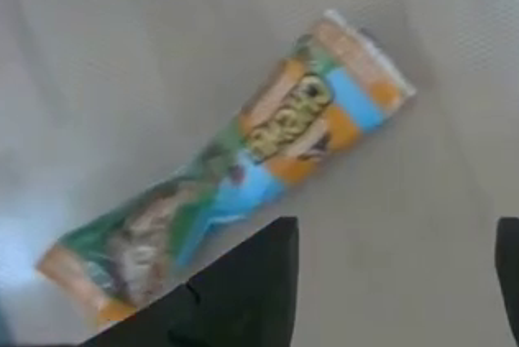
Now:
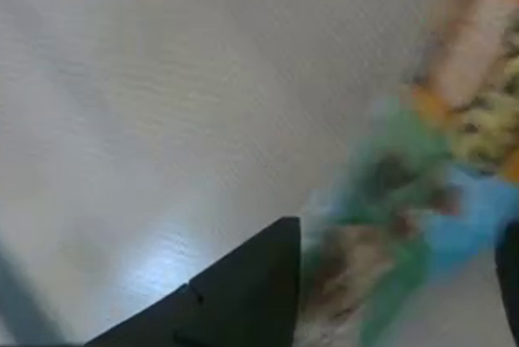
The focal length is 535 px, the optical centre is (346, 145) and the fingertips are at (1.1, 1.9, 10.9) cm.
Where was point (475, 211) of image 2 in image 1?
[248, 182]
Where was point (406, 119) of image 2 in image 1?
[232, 127]
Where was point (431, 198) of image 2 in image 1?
[228, 170]
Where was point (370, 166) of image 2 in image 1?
[207, 148]
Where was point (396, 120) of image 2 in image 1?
[228, 127]
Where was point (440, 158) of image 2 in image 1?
[238, 148]
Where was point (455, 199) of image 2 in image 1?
[240, 173]
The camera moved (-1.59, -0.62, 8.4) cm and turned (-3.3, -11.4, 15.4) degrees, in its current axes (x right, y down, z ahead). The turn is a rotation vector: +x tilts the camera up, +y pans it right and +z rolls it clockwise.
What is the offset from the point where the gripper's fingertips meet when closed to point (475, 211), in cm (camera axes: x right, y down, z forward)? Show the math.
Same point in image 1: (248, 182)
Lens distortion: small
With the camera's turn undone = (248, 182) rotated by (3.3, 11.4, -15.4) degrees = (363, 161)
Parallax in x = 363 - 475 = -112 px
Pixels from centre = 363 - 346 = 17 px
Depth = (focal length * move right - pixels from centre * move ahead) / parallax = (535 * (-1.59) - 17 * 8.4) / (-112) = (-850.65 - 142.8) / (-112) = -993.45 / (-112) = 8.9 cm
Right of the camera = (x - centre x) * depth / focal length = (475 - 346) * 8.9 / 535 = 2.1 cm
Down from the camera = (y - centre y) * depth / focal length = (211 - 145) * 8.9 / 535 = 1.1 cm
From the fingertips = (right, down, depth) - fingertips = (2.1, 1.1, 8.9) - (1.1, 1.9, 10.9) = (1.0, -0.8, -2.0) cm
Between the fingers? maybe
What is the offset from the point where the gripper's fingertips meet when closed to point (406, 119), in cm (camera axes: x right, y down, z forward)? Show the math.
Same point in image 1: (232, 127)
Lens distortion: small
With the camera's turn undone = (232, 127) rotated by (3.3, 11.4, -15.4) degrees = (334, 113)
Parallax in x = 334 - 406 = -72 px
Pixels from centre = 334 - 346 = -12 px
Depth = (focal length * move right - pixels from centre * move ahead) / parallax = (535 * (-1.59) - (-12) * 8.4) / (-72) = (-850.65 - (-100.8)) / (-72) = -749.85 / (-72) = 10.4 cm
Right of the camera = (x - centre x) * depth / focal length = (406 - 346) * 10.4 / 535 = 1.2 cm
Down from the camera = (y - centre y) * depth / focal length = (119 - 145) * 10.4 / 535 = -0.5 cm
From the fingertips = (right, down, depth) - fingertips = (1.2, -0.5, 10.4) - (1.1, 1.9, 10.9) = (0.1, -2.4, -0.5) cm
Between the fingers? no
